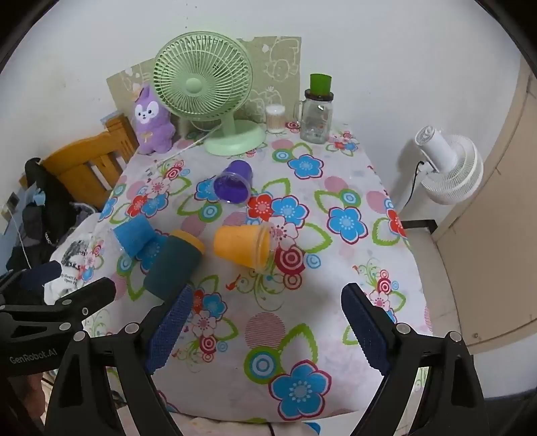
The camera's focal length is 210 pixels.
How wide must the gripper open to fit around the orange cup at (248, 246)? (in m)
0.061 m
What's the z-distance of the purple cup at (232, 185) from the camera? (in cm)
43.0 cm
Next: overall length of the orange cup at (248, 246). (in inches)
4.0 in
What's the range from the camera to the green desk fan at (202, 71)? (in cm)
28.4 cm
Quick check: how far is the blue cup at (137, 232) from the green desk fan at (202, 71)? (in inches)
12.6 in
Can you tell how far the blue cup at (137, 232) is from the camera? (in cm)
32.7 cm
